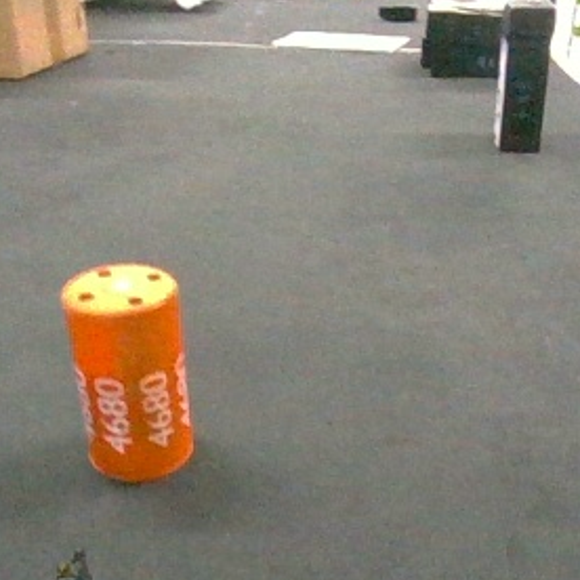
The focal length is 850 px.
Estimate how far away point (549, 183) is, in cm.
76.3
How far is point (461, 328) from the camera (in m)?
0.495
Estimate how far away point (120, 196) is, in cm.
70.0
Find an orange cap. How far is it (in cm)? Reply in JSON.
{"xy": [129, 375], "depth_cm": 33.0}
